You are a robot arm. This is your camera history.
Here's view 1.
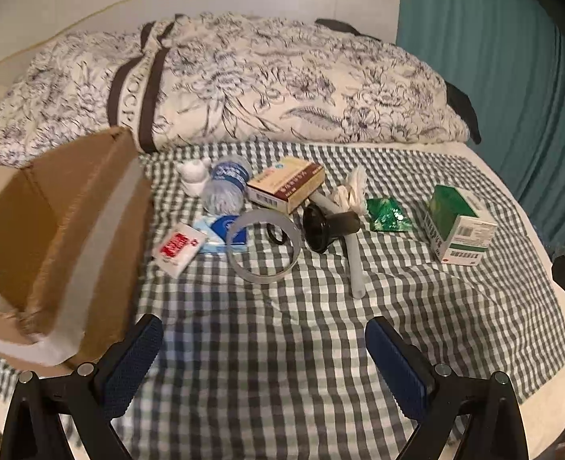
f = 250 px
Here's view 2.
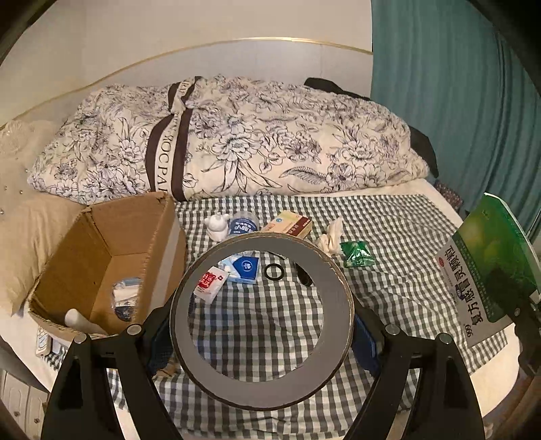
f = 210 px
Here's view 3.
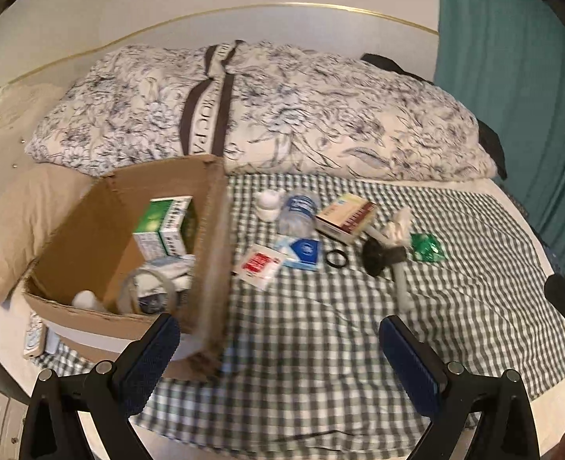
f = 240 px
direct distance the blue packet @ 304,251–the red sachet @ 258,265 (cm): 7.1
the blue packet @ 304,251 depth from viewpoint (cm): 36.1
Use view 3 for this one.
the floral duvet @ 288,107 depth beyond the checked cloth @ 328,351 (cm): 27.7
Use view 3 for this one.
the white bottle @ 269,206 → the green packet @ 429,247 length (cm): 29.0
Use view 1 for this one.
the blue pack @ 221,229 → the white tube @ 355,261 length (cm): 16.4
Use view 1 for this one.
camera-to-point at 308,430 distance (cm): 15.3
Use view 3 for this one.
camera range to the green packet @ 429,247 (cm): 36.2
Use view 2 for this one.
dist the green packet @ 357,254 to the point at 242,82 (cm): 77.7
